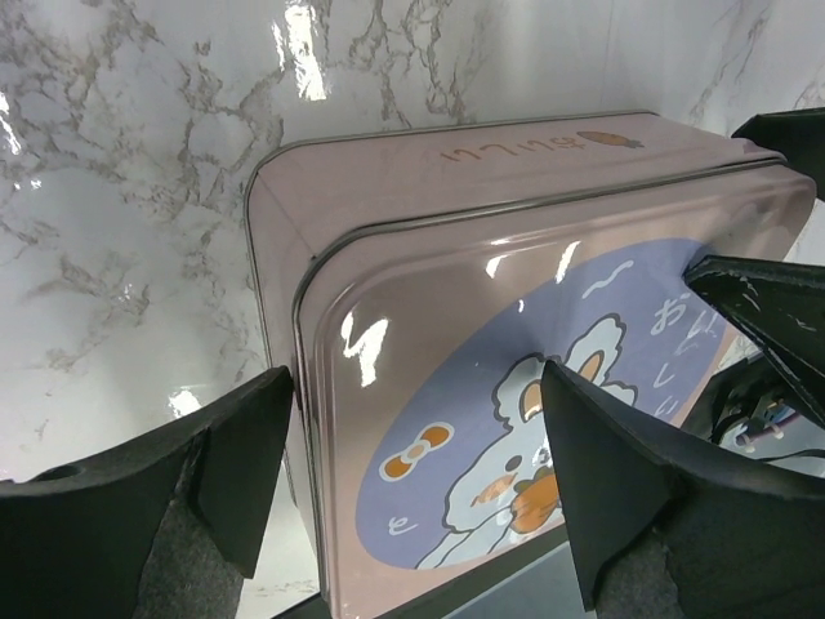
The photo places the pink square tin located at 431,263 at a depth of 11 cm.
